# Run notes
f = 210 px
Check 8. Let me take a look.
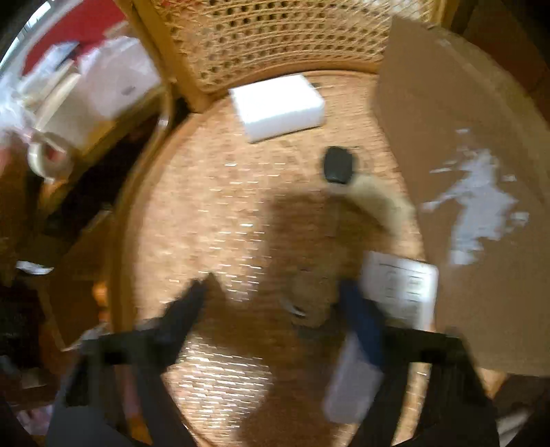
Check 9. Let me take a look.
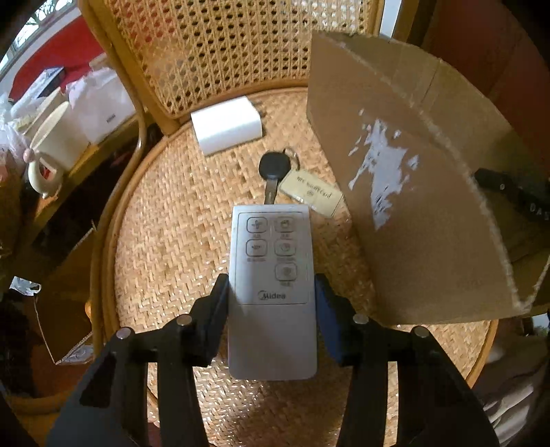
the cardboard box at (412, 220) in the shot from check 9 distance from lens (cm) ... 9.0
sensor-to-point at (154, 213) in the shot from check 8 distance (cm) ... 15.5
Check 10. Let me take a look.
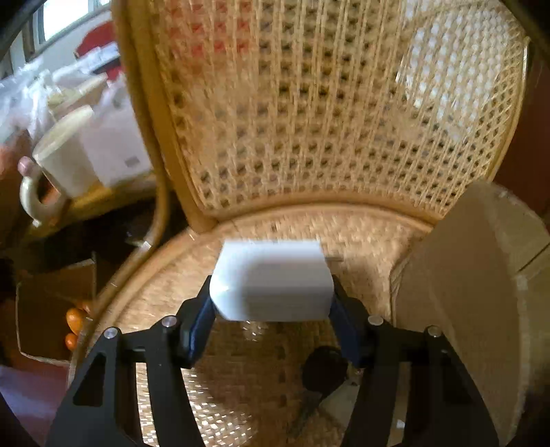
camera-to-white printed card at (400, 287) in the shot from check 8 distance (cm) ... 10.4
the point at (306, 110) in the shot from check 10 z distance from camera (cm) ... 12.6
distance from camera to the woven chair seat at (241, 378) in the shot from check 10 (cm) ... 10.9
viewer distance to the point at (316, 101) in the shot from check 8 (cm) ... 13.9
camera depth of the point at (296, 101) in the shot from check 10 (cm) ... 12.1
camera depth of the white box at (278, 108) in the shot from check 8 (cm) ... 13.7
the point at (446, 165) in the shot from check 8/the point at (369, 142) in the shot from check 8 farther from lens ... point at (369, 142) in the shot from check 8
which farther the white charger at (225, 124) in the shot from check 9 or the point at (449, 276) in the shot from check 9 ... white charger at (225, 124) in the shot from check 9
